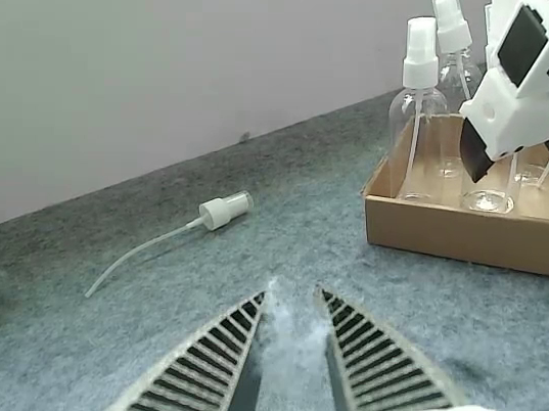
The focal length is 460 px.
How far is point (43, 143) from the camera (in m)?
0.410
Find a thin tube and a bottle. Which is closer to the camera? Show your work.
Thin tube: at (196, 222), depth ≈ 37.1 cm
Bottle: at (417, 107), depth ≈ 31.0 cm
Compare the depths: 31.0 < 37.1
Closer: bottle
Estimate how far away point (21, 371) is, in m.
0.277
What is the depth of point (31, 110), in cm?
39.4
